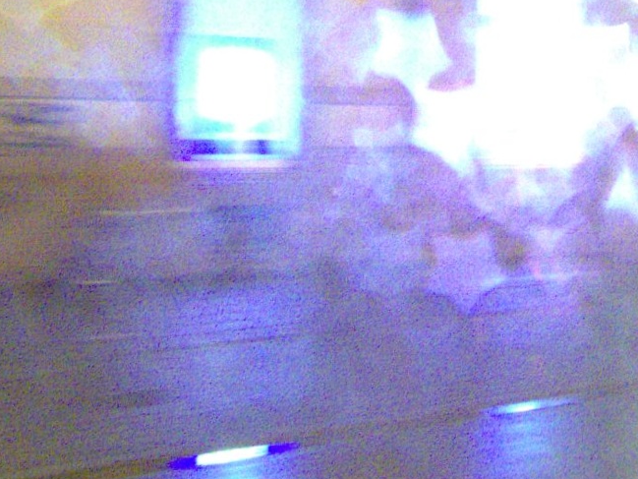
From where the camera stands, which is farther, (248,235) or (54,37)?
(248,235)

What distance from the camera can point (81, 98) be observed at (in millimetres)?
9646

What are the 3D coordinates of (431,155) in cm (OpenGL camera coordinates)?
(120, 85, -1053)

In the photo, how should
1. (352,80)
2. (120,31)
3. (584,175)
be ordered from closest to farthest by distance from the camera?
(120,31), (352,80), (584,175)

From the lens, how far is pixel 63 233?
31.2ft

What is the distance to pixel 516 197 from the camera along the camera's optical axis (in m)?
11.0

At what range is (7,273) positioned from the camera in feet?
30.9

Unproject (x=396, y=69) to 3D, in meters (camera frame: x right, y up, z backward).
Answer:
(0.82, 1.74, -10.41)

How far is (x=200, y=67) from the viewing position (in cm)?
1048

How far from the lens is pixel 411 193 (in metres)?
10.4

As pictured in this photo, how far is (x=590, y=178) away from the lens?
11.1m

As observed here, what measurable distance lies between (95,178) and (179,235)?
0.91 m

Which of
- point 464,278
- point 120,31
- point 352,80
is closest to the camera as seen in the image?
point 464,278

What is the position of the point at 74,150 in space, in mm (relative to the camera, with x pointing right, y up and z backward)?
(-2171, 812, -9627)

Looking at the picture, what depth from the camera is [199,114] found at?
1055cm

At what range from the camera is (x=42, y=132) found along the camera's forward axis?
955 centimetres

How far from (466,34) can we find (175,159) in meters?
3.28

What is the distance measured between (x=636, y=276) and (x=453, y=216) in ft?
7.49

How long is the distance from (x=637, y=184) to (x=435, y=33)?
3145 millimetres

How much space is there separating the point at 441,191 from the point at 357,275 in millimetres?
1528

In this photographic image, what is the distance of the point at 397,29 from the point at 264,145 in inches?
72.0

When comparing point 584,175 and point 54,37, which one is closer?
point 54,37

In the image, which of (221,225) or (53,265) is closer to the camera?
(53,265)
